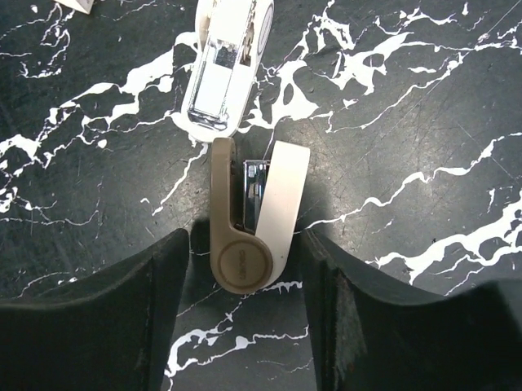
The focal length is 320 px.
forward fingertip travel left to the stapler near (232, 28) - 0.055 m
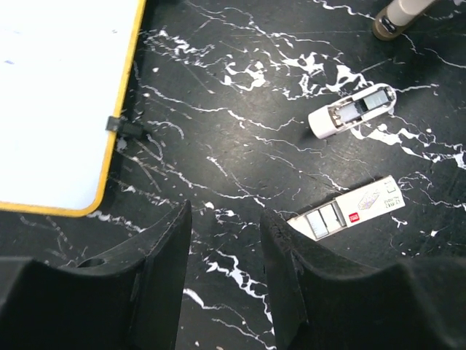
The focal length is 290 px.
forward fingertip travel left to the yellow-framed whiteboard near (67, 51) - 0.149 m
